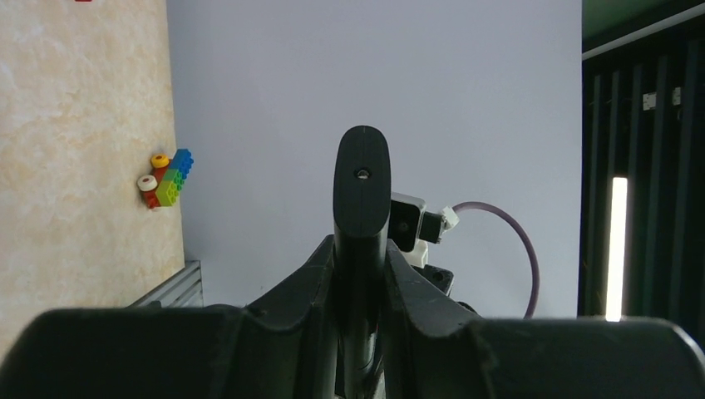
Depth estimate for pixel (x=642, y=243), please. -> Pixel (x=642, y=243) sits about 211.9 cm away.
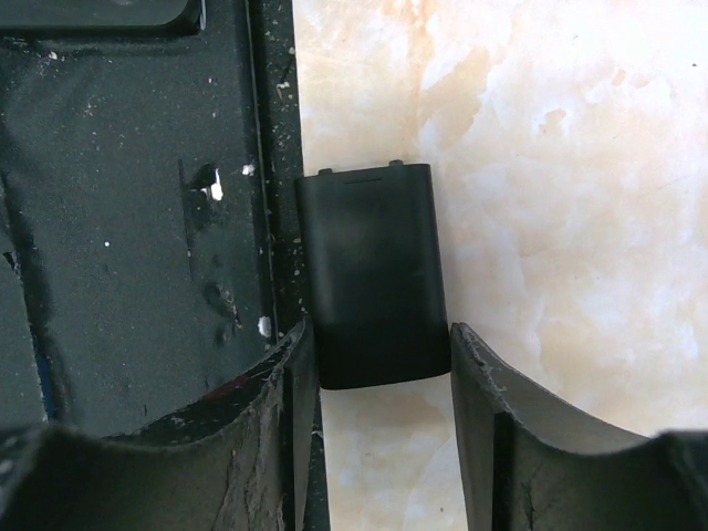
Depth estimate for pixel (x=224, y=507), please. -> Pixel (x=224, y=507) sits about 6.5 cm away.
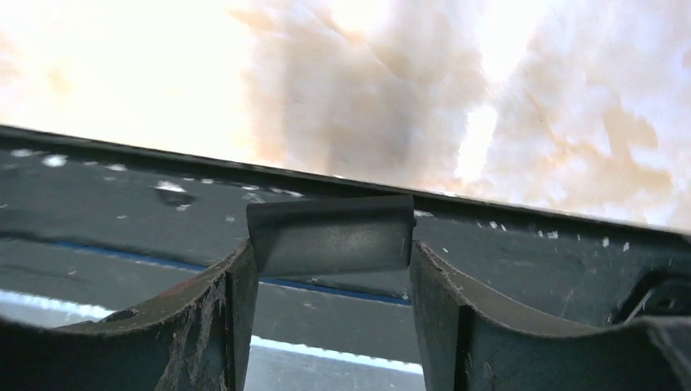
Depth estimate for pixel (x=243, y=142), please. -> Pixel (x=243, y=142) sits about 16.9 cm away.
